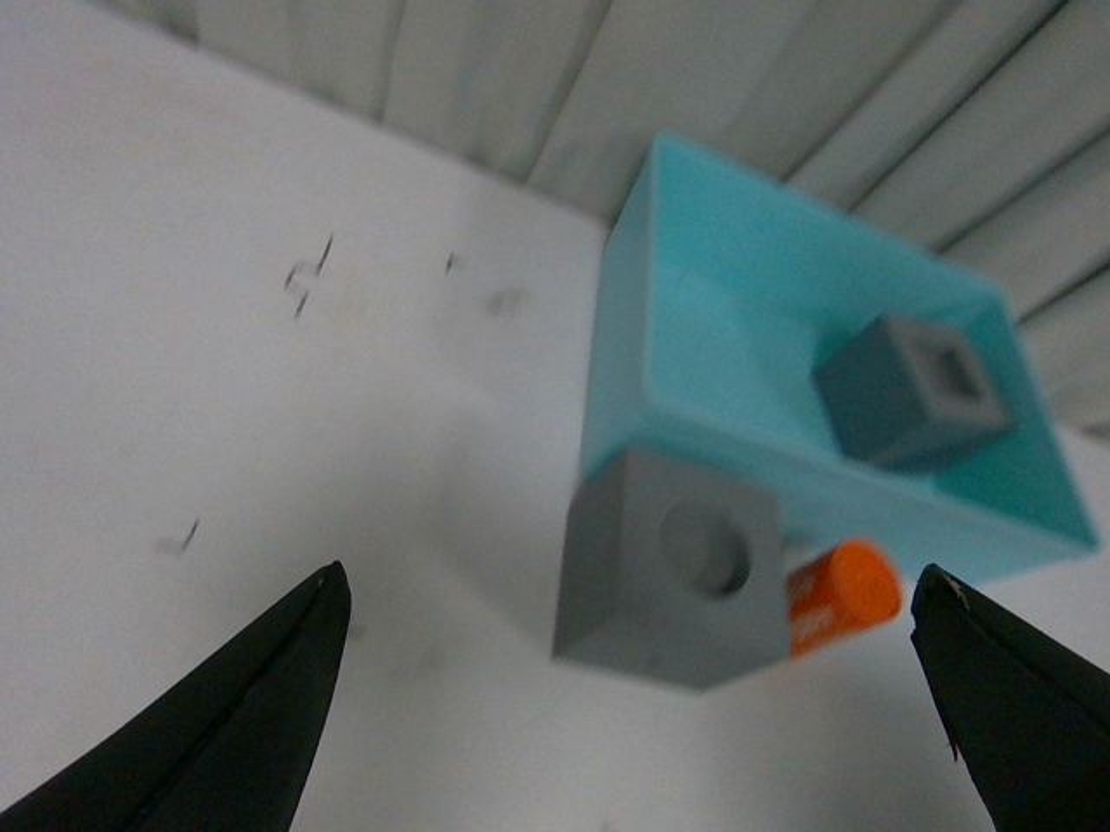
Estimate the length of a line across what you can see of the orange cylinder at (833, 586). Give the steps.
Physical size ≈ 4.0 cm
Edge pixels: (822, 557), (852, 633)
Size in the image = √((852 - 822)² + (633 - 557)²) = 82 px
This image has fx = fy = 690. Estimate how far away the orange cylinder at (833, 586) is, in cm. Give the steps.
Depth = focal length × physical size / size in the image = 690 × 4.0 / 82 = 33.7 cm
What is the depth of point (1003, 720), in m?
0.082
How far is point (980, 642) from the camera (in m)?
0.085
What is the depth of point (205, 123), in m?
0.466
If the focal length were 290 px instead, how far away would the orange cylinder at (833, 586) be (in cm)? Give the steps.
Depth = focal length × physical size / size in the image = 290 × 4.0 / 82 = 14.1 cm
